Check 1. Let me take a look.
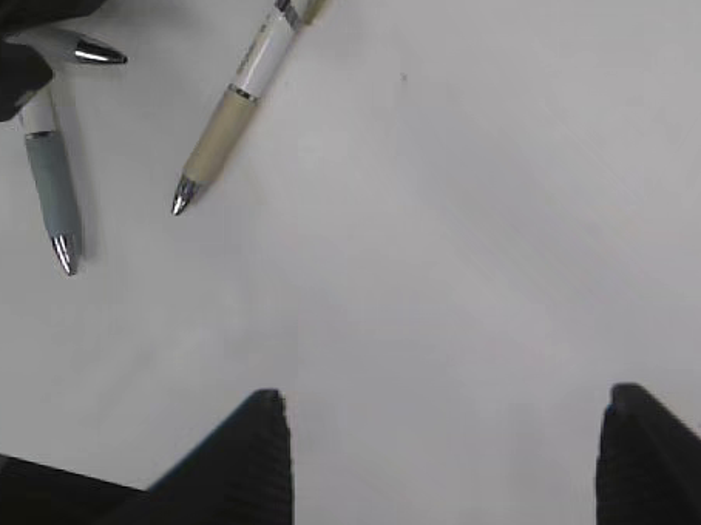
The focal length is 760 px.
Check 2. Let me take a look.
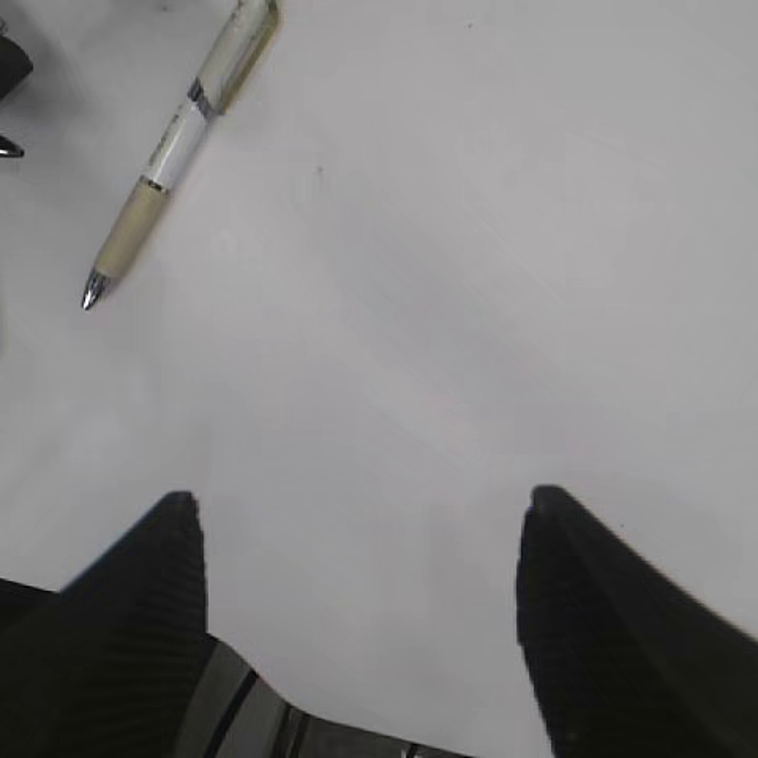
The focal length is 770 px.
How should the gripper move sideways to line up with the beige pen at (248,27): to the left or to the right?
left
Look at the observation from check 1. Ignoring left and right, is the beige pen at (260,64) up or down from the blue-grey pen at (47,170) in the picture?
up
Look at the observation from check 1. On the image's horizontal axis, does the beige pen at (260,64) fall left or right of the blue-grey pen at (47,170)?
right
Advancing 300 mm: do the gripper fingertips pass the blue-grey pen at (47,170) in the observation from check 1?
yes
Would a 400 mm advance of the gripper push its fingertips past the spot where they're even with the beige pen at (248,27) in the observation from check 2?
yes
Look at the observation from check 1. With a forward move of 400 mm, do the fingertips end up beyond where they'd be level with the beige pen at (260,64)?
yes
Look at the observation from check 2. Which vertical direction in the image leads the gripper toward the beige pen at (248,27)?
up
